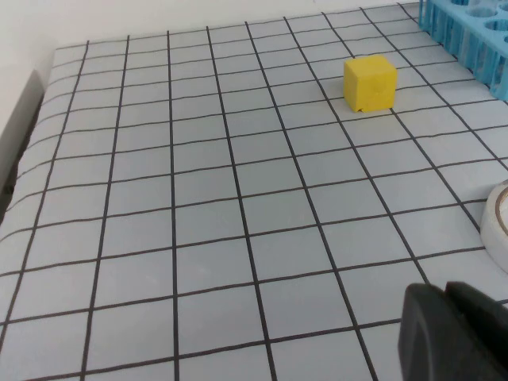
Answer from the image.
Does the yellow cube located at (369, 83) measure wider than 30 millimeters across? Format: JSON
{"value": true}
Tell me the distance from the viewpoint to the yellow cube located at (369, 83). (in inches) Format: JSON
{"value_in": 17.5}
